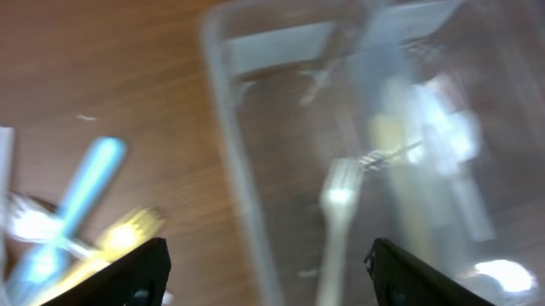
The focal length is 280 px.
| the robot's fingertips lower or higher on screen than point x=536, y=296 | Higher. |
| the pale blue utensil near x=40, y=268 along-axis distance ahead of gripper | 9 cm. |
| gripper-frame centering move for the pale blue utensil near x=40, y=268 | Left 19 cm, down 11 cm. |
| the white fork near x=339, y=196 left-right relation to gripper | Right. |
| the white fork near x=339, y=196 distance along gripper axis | 16 cm. |
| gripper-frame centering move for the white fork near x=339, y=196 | Right 7 cm, down 9 cm. |
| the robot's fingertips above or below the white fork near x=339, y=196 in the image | Below. |
